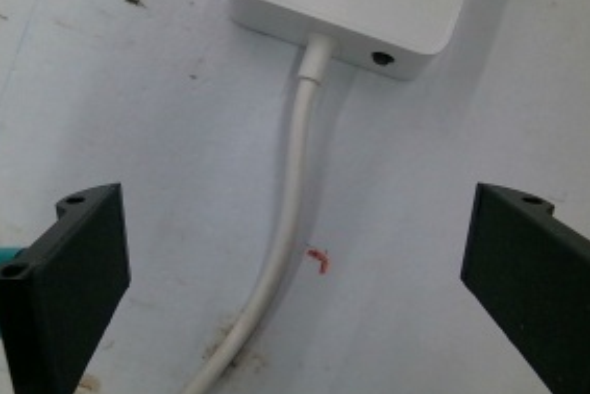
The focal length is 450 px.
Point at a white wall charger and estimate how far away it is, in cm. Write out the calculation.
Pixel: (378, 1)
Edge pixels: (234, 16), (457, 16)
Apparent span = 457 - 234 = 223 px
True span ≈ 8.4 cm
Distance from the camera = focal length · true span / apparent span = 450 · 8.4 / 223 = 17.0 cm
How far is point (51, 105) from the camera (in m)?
0.194
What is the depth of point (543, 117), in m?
0.188
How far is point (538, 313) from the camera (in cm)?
8.4
